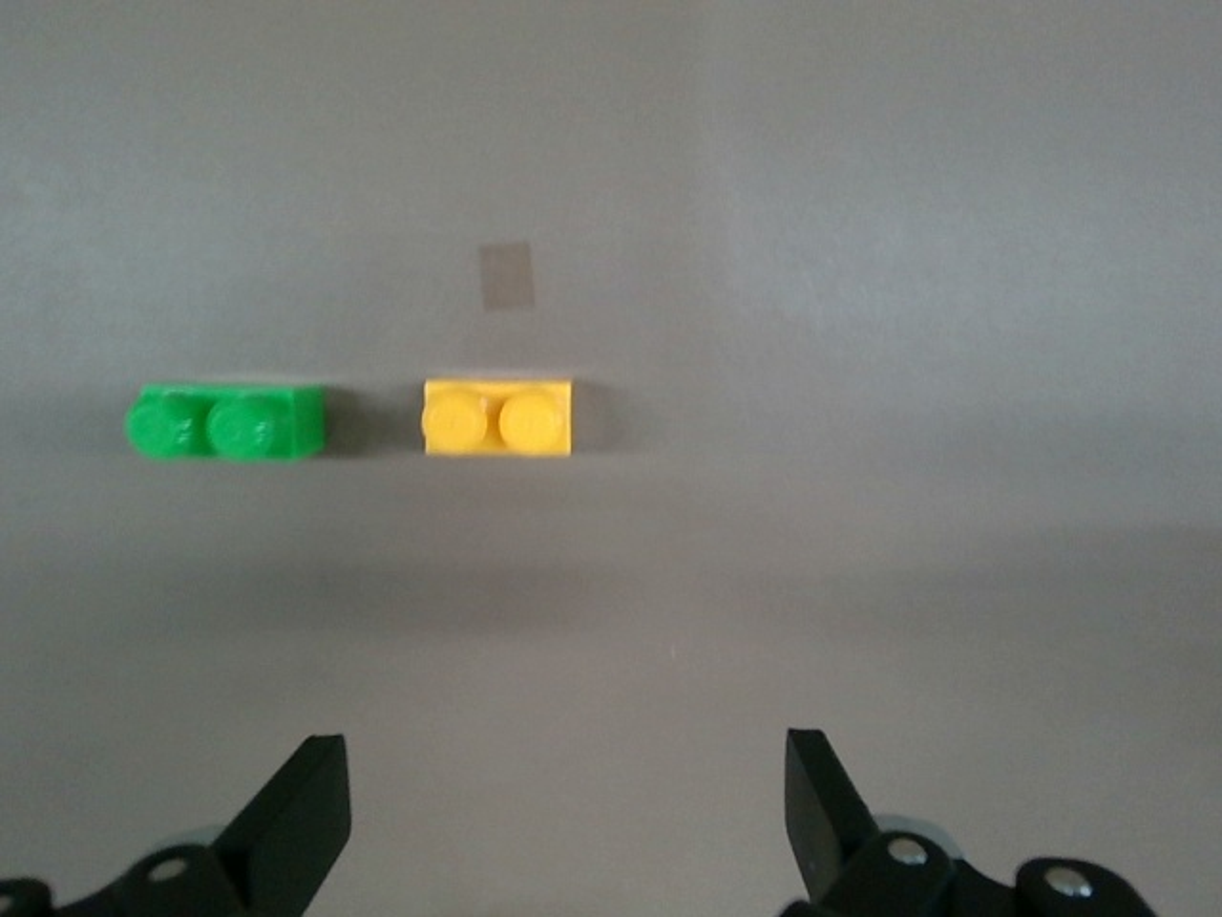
the small yellow-orange plastic two-stud block len: 6.0cm
the small yellow-orange plastic two-stud block span across: 3.1cm
